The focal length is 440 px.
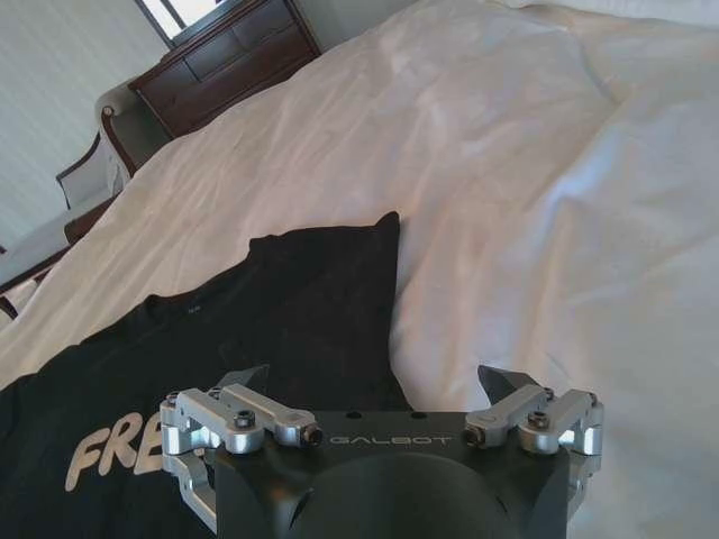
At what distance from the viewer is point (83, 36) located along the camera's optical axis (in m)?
2.983

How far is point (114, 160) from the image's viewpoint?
2811 millimetres

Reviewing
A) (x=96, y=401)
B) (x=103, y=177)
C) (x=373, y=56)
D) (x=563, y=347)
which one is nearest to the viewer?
(x=563, y=347)

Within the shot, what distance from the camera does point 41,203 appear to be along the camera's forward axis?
3.621m

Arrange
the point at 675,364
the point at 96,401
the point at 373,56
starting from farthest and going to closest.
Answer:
the point at 373,56 → the point at 96,401 → the point at 675,364

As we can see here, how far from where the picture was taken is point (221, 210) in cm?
69.2

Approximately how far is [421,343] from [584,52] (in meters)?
0.450

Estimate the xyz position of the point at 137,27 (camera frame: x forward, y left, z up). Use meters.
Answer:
(2.977, 1.489, 1.687)

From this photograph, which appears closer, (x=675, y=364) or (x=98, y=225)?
(x=675, y=364)

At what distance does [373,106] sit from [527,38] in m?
0.238

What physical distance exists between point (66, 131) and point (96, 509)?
3814 millimetres

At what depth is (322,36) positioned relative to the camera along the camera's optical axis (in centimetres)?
310.8

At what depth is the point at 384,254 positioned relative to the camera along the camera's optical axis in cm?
39.3

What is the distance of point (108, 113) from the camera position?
258.9 cm

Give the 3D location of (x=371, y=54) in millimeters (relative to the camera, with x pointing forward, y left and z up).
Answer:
(1030, -37, 517)

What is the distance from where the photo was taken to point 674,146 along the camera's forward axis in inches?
11.67

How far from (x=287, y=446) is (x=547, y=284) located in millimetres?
212

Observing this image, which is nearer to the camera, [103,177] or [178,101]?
[178,101]

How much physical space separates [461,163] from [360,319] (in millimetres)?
218

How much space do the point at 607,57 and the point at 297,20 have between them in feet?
8.399

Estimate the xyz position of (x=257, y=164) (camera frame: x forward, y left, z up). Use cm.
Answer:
(80.5, 17.9, 20.0)

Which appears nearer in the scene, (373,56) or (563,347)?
(563,347)

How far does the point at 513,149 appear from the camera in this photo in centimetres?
42.0
